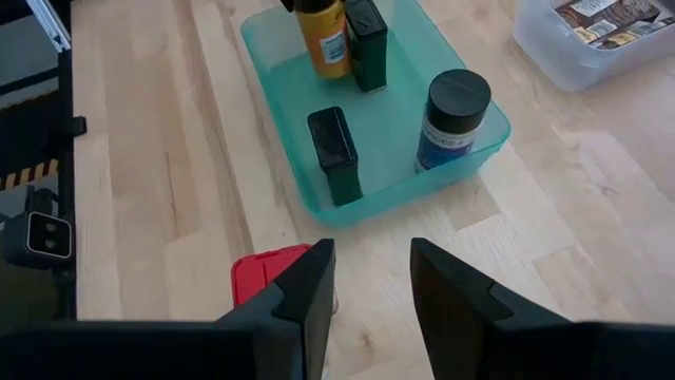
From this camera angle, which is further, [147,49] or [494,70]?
[147,49]

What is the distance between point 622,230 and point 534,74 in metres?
0.188

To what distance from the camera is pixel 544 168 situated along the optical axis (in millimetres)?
335

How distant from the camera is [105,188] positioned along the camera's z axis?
385mm

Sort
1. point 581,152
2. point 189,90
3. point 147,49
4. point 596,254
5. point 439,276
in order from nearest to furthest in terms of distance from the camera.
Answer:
point 439,276, point 596,254, point 581,152, point 189,90, point 147,49

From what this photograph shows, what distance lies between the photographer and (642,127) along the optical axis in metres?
0.340

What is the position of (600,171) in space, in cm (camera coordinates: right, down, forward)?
(25.2, -1.9, 32.7)

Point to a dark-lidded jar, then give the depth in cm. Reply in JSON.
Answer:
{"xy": [451, 119], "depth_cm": 24.6}

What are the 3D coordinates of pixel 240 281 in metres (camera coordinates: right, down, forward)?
(-0.070, 0.063, 0.241)

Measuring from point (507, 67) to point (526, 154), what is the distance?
115 millimetres

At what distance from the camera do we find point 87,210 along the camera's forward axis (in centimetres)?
37.6

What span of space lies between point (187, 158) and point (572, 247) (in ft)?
1.315

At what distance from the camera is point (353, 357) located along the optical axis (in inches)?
11.30

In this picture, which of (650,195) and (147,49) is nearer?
(650,195)

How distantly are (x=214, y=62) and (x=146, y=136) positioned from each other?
5.08 inches

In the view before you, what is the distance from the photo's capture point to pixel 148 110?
1.396ft

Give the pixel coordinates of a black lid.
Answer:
[313, 4]

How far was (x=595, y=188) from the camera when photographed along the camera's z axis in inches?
12.63

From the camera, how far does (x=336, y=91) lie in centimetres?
40.3
